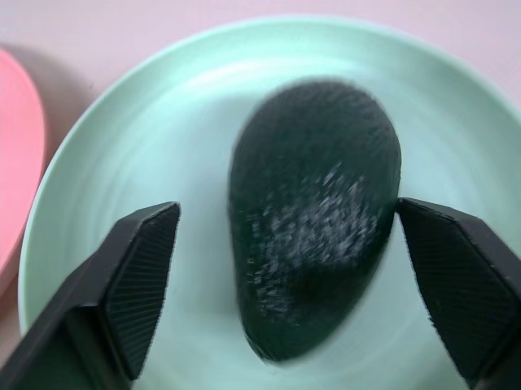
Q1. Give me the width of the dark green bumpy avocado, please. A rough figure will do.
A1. 0.05 meters

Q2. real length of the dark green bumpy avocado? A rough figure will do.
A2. 0.08 meters

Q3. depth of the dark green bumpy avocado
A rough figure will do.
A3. 0.08 meters

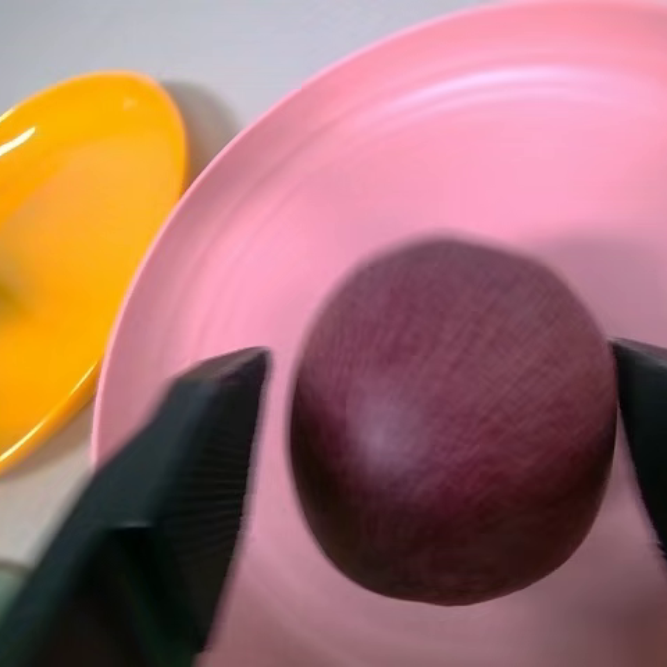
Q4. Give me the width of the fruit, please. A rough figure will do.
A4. 0.05 meters

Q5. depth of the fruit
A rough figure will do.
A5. 0.07 meters

